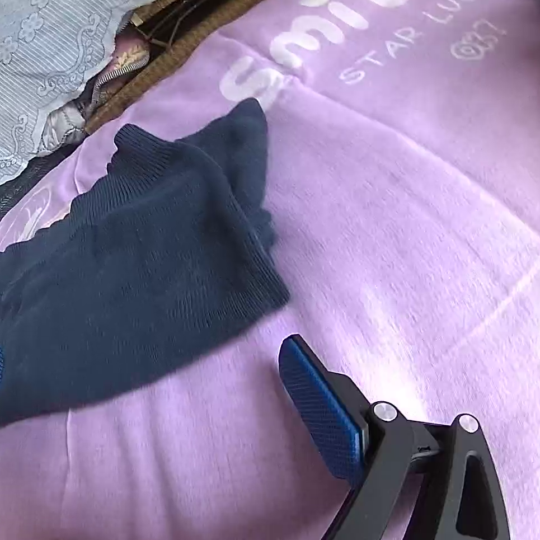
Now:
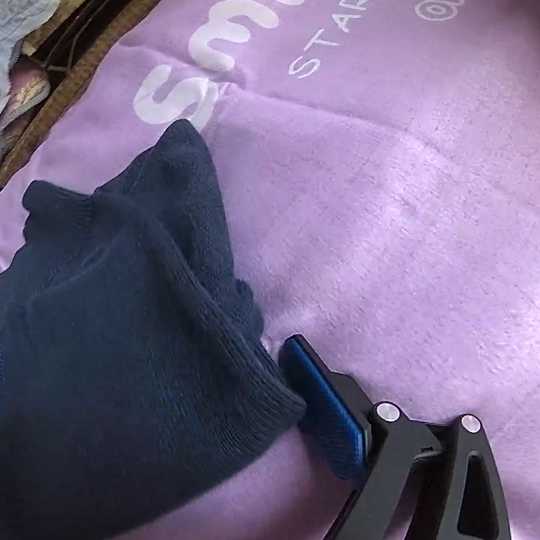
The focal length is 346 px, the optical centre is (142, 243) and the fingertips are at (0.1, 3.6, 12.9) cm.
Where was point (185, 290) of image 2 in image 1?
[230, 212]
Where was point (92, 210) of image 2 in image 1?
[169, 153]
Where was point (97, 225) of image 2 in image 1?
[171, 165]
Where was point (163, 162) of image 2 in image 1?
[231, 127]
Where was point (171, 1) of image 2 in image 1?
[266, 6]
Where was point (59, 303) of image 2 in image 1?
[128, 217]
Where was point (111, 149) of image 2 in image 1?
[194, 114]
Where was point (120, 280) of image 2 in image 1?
[181, 203]
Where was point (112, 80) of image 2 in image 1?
[207, 63]
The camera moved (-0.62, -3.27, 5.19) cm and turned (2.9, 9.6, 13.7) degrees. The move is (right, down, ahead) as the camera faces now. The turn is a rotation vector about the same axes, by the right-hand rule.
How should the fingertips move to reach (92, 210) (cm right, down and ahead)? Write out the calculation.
Same point in image 1: (169, 153)
Lens distortion: small
With the camera's turn undone = (169, 153) rotated by (-2.9, -9.6, -13.7) degrees = (92, 174)
Shift in y = 174 - 210 = -36 px
Pixels from centre = 174 - 243 = -69 px
Depth = (focal length · move down - pixels from centre · move ahead) / shift = (346 · (-3.27) - (-69) · 5.19) / (-36) = (-1131.42 - (-358.11)) / (-36) = -773.31 / (-36) = 21.5 cm
Right of the camera = (x - centre x) · depth / focal length = (92 - 142) · 21.5 / 346 = -3.1 cm
Down from the camera = (y - centre y) · depth / focal length = (210 - 243) · 21.5 / 346 = -2.1 cm
From the fingertips = (right, down, depth) - fingertips = (-3.1, -2.1, 21.5) - (0.1, 3.6, 12.9) = (-3.2, -5.7, 8.6) cm
Between the fingers? no
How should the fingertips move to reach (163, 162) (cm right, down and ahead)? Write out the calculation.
Same point in image 1: (231, 127)
Lens distortion: too large to triangulate
Depth ≈ 17.8 cm
Right of the camera = (x - centre x) · depth / focal length = (163 - 142) · 17.8 / 346 = 1.1 cm
Down from the camera = (y - centre y) · depth / focal length = (162 - 243) · 17.8 / 346 = -4.2 cm
From the fingertips = (right, down, depth) - fingertips = (1.1, -4.2, 17.8) - (0.1, 3.6, 12.9) = (1.0, -7.8, 4.9) cm
Between the fingers? no
